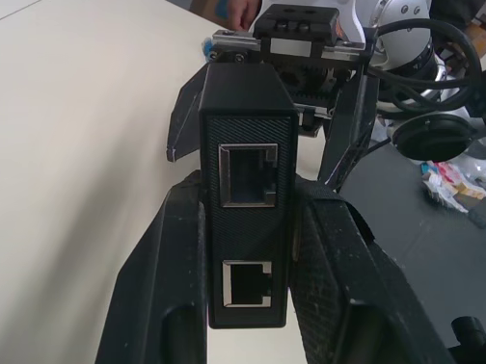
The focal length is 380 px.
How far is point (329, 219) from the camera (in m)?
0.07
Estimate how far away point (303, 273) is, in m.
0.07
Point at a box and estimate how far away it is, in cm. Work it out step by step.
Pixel: (247, 210)
Opposite edges: (202, 196), (290, 196)
Size in the image = 290 − 202 = 88 px
Actual size ≈ 1.9 cm
Distance = focal length × actual size / size in the image = 380 × 1.9 / 88 = 8.2 cm
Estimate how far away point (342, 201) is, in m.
0.08
